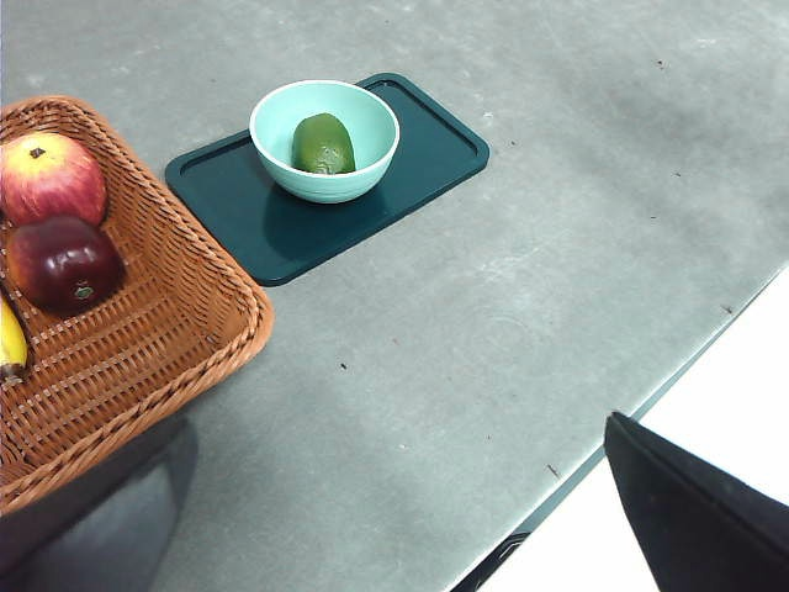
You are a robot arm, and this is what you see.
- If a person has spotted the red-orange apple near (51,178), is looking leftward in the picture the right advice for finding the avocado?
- No
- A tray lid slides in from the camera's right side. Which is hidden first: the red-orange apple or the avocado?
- The avocado
